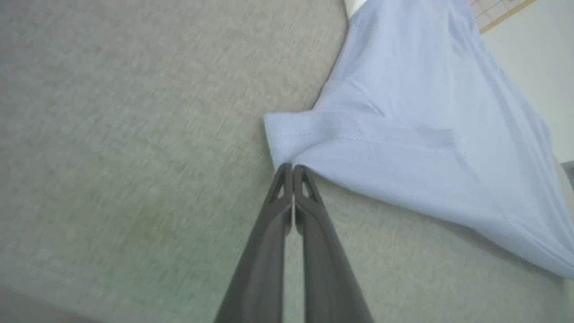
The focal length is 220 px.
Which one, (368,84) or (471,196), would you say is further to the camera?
(471,196)

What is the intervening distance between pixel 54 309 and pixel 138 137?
0.079 meters

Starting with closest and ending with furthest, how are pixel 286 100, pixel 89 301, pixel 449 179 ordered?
pixel 89 301
pixel 286 100
pixel 449 179

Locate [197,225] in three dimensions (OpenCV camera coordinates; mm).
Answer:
(-43, 36, 107)

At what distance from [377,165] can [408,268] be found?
7.9 centimetres

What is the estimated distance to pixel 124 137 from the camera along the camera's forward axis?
0.101m

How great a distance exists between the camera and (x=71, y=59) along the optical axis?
0.317ft

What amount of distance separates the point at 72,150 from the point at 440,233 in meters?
0.234

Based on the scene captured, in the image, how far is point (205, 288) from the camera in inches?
4.19

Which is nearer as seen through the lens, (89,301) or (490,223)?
(89,301)

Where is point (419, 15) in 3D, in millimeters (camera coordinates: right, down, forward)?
(124, -127, 198)

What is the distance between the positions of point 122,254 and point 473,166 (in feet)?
0.908

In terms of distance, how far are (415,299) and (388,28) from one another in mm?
206

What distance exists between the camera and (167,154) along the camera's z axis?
0.106 metres

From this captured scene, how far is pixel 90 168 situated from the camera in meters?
0.095

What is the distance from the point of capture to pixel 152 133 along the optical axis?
105 millimetres

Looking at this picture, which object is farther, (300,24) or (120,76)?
(300,24)

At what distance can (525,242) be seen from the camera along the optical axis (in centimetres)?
18.6

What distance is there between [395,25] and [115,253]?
243 mm

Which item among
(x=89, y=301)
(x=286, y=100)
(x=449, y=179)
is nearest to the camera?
(x=89, y=301)

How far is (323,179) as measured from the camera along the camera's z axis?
0.443 ft

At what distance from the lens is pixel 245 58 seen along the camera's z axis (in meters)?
0.129

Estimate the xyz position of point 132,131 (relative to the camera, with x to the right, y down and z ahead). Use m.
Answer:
(-0.072, -0.010, 0.102)
